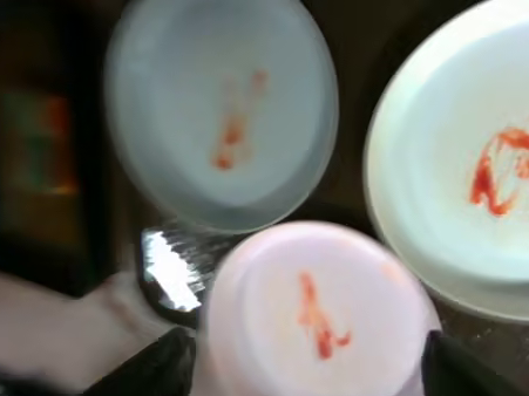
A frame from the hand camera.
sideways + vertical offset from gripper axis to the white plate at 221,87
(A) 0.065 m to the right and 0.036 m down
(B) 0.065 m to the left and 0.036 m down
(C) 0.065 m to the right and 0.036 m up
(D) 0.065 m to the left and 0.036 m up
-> (D)
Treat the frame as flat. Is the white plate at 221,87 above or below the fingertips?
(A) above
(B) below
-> (A)
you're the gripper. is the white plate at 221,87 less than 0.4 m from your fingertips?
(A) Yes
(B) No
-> (A)
